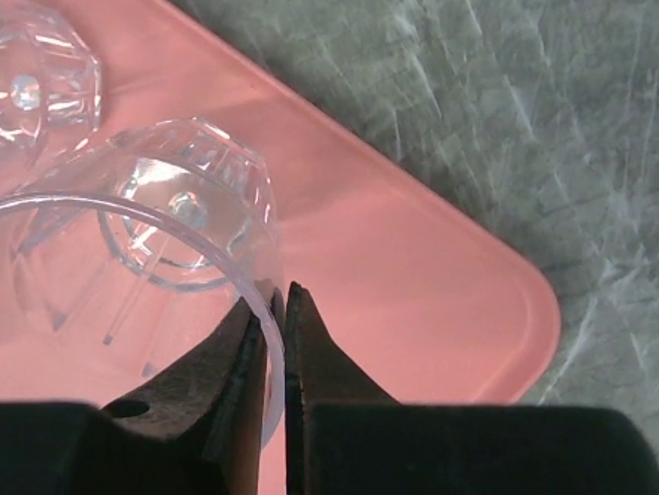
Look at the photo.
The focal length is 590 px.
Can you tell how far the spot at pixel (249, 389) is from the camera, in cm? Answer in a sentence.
Along the camera's viewing axis, the spot at pixel (249, 389) is 9.4 cm out.
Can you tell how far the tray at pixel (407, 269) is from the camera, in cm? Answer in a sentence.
Along the camera's viewing axis, the tray at pixel (407, 269) is 23.7 cm out.
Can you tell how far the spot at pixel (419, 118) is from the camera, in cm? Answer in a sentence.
Along the camera's viewing axis, the spot at pixel (419, 118) is 22.5 cm out.
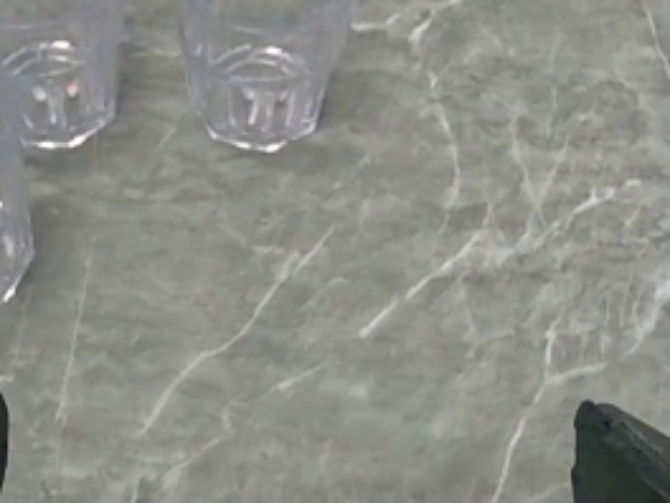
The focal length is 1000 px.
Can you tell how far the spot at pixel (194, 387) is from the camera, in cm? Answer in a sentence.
Along the camera's viewing axis, the spot at pixel (194, 387) is 41.3 cm out.
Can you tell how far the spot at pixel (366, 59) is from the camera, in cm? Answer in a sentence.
Along the camera's viewing axis, the spot at pixel (366, 59) is 51.9 cm out.
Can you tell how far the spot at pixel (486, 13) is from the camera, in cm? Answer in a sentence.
Along the camera's viewing axis, the spot at pixel (486, 13) is 54.6 cm out.
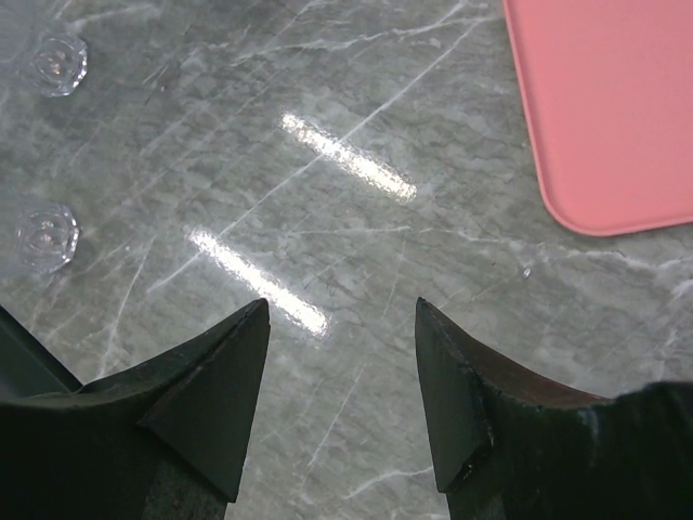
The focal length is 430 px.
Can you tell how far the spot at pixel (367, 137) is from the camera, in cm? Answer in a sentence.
Along the camera's viewing axis, the spot at pixel (367, 137) is 31.2 cm out.
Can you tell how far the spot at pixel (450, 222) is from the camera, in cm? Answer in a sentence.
Along the camera's viewing axis, the spot at pixel (450, 222) is 29.3 cm out.
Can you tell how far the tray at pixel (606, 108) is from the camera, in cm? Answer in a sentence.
Along the camera's viewing axis, the tray at pixel (606, 108) is 26.8 cm out.
